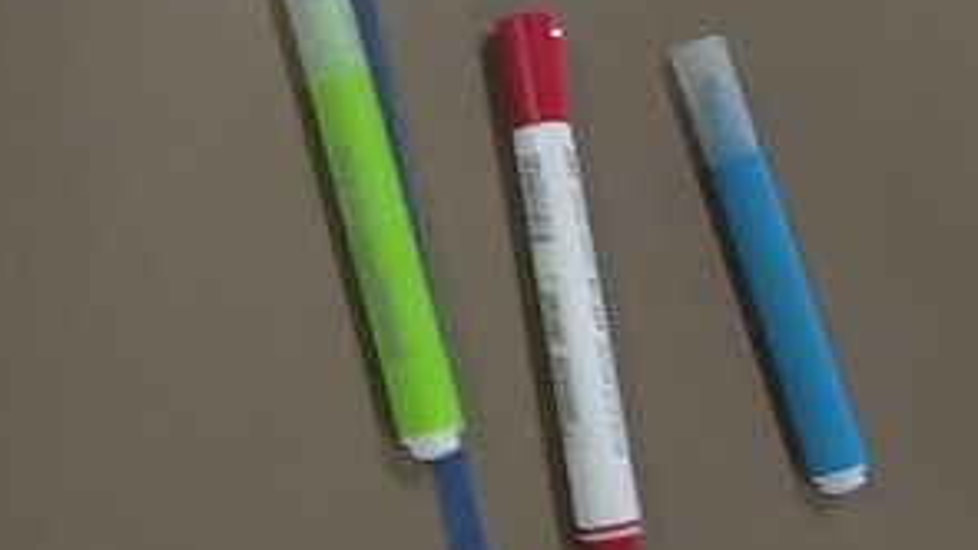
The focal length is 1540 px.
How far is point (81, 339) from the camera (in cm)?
34.7
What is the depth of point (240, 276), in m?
0.37
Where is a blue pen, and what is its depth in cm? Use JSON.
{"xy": [830, 452], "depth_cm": 42.0}
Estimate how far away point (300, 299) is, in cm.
37.3
